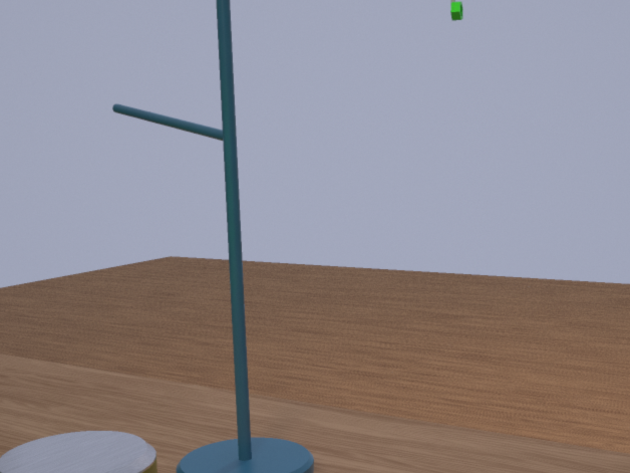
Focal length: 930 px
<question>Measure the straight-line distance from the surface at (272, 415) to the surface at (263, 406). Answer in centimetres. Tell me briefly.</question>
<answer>Best guess: 3.1 cm.</answer>
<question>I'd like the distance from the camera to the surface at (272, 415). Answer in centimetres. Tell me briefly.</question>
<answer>Around 84.4 cm.</answer>
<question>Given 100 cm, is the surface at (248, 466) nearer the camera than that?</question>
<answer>yes</answer>
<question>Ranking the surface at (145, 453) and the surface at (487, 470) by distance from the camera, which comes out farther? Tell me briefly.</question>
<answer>The surface at (487, 470), by depth.</answer>
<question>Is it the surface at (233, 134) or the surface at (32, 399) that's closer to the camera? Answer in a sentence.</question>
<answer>That would be the surface at (233, 134).</answer>
